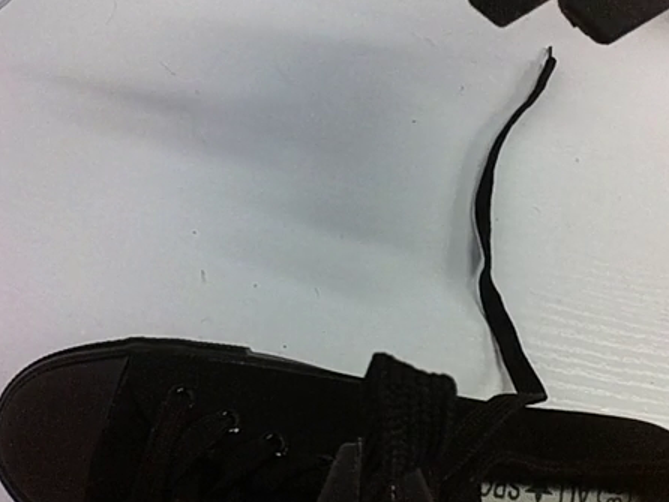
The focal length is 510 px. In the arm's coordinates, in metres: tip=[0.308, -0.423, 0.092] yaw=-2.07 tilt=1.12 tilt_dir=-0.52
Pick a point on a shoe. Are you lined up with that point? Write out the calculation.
Shoe: at (521, 487)
Where the gripper would land if lowered straight down: (373, 499)
Offset right in the image: about 0.048 m
Offset up in the image: about -0.001 m
Image right, in the arm's axes = (cos(yaw), sin(yaw)) = (cos(-2.07), sin(-2.07)) = (-0.479, -0.878)
Image up, in the arm's axes = (-sin(yaw), cos(yaw)) = (0.878, -0.479)
Move = offset right * image right + offset up * image up = 0.048 * (-0.479, -0.878) + (-0.001) * (0.878, -0.479) = (-0.024, -0.042) m
New position = tip + move = (0.308, -0.423) + (-0.024, -0.042) = (0.284, -0.465) m
Distance to move = sqrt((-0.024)^2 + (-0.042)^2) = 0.048 m
Lined up (within 0.02 m)? 0.048 >= 0.02, so no
